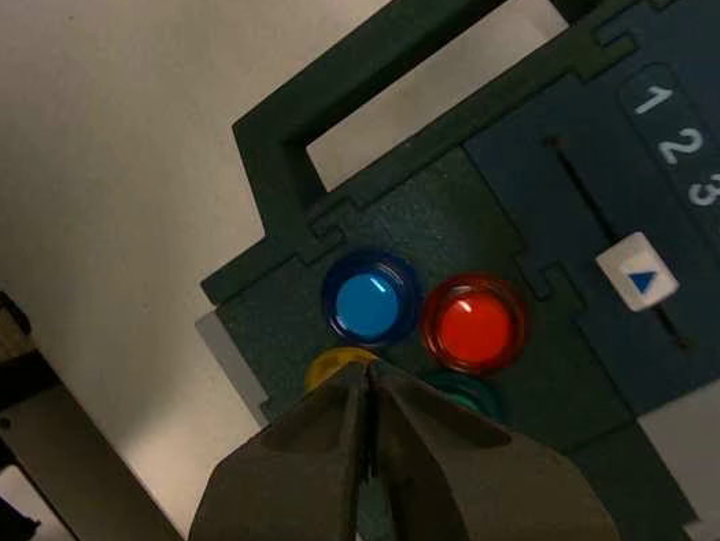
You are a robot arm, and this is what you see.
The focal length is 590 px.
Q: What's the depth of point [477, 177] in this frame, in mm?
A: ~176 millimeters
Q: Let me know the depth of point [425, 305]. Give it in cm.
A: ~18.3 centimeters
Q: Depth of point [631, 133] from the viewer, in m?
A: ~0.166 meters
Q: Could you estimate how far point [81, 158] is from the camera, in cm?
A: ~29.6 centimeters
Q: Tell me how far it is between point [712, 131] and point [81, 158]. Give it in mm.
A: ~276 millimeters
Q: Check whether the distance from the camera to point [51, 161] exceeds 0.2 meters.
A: yes
